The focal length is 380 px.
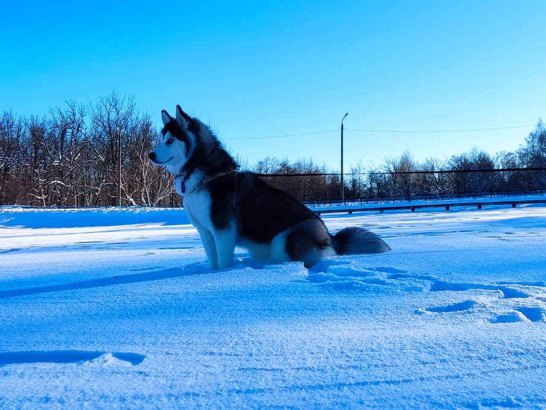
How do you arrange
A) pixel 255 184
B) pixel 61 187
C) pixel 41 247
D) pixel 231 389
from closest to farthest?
pixel 231 389 → pixel 255 184 → pixel 41 247 → pixel 61 187

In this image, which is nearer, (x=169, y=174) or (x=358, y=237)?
(x=358, y=237)

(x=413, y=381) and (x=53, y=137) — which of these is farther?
(x=53, y=137)

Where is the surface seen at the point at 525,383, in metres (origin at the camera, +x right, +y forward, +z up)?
(0.66, 1.03, -0.47)

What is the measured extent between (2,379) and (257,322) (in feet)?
3.02

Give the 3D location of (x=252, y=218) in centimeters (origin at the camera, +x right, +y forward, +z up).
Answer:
(-19, 334, -12)

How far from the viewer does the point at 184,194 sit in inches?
131

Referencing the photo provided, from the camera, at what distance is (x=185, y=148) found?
331cm

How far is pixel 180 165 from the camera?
3311 millimetres

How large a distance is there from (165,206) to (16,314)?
23.2 m

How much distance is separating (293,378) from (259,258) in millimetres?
2468

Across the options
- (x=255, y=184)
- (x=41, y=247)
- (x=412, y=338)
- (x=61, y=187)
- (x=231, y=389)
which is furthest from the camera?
(x=61, y=187)

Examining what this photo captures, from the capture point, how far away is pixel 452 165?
195ft

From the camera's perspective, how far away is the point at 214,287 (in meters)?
2.37

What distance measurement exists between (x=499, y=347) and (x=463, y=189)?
198 feet

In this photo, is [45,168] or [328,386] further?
[45,168]

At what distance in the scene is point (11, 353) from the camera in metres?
1.22

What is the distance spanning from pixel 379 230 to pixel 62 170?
3174 centimetres

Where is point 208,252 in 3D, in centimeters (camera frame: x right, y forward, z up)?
(-59, 339, -43)

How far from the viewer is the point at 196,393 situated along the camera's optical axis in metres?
0.98

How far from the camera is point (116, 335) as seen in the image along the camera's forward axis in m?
1.42

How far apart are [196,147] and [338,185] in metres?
52.3

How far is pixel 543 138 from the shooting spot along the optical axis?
188 ft
